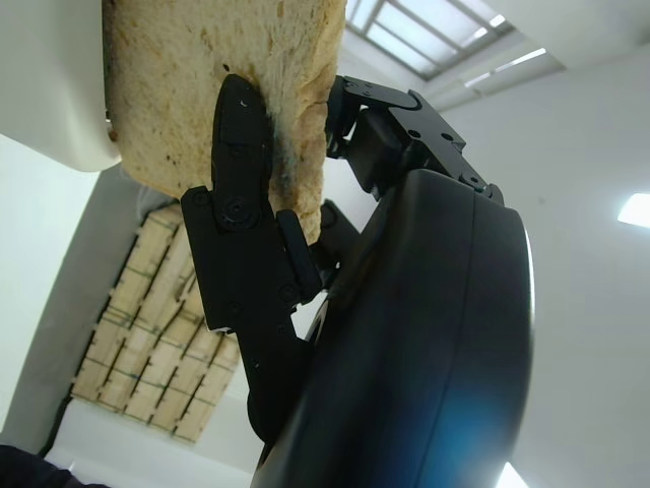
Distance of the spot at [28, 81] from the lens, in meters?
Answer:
Somewhere near 0.107 meters.
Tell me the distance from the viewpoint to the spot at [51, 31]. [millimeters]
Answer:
Looks like 94 millimeters.
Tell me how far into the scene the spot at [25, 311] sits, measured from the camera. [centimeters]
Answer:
That's 45.0 centimeters.
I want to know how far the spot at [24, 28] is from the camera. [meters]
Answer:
I'd estimate 0.092 meters.
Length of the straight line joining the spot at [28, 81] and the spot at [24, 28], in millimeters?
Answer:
They're about 21 millimeters apart.
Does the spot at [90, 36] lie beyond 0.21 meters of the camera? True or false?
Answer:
False
